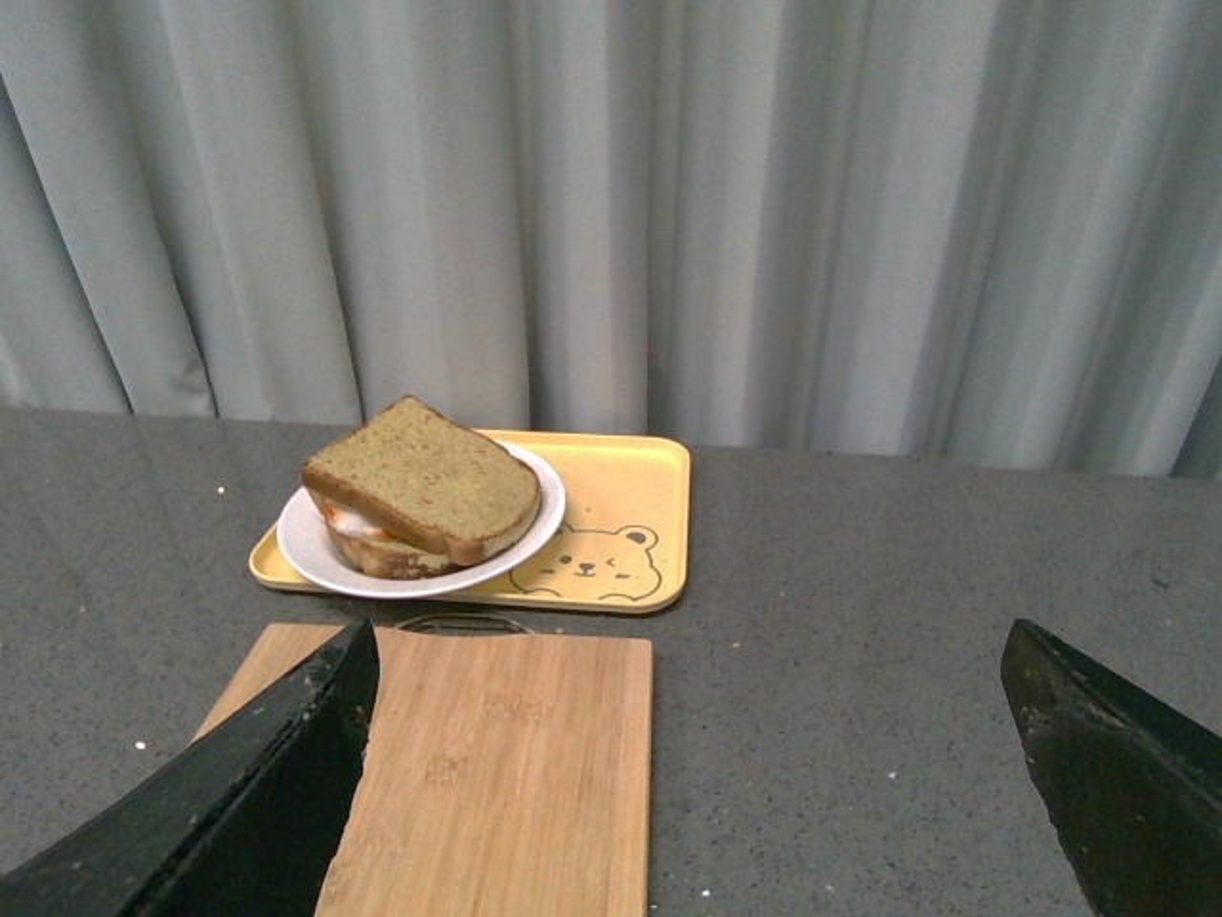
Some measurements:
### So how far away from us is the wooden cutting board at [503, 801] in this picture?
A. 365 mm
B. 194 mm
A

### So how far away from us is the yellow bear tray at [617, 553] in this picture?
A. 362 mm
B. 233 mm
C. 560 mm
C

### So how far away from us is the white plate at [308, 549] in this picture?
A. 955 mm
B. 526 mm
B

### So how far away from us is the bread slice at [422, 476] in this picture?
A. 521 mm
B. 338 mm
A

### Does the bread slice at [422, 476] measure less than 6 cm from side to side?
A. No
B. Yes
A

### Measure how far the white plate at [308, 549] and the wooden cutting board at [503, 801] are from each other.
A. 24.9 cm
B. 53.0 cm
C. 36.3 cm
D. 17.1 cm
A

